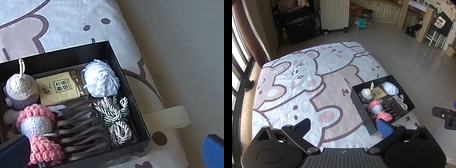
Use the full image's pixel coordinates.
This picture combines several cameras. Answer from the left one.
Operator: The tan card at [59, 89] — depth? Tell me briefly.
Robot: That's 410 mm.
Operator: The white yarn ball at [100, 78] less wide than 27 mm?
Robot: Nope.
